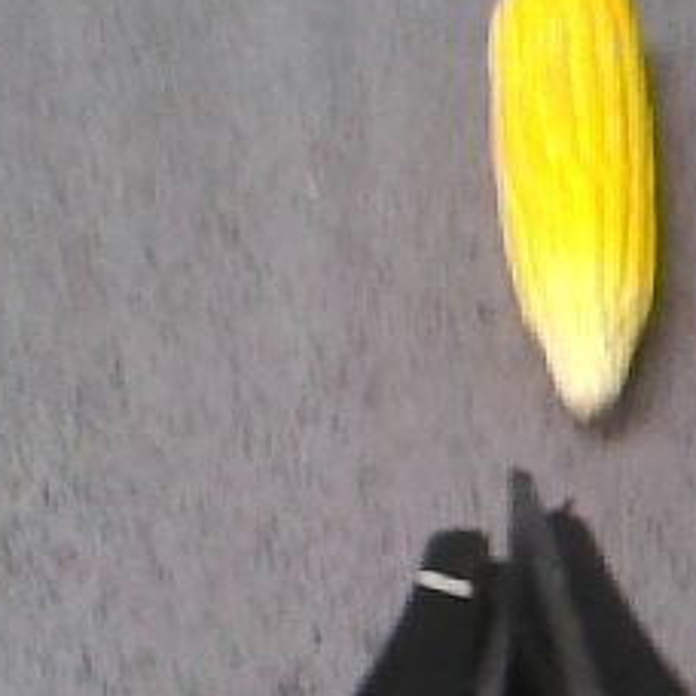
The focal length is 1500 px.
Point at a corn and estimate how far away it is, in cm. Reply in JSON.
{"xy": [569, 71], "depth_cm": 46.0}
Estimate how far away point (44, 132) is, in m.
0.51
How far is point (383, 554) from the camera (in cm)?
38.2
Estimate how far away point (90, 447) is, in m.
0.41
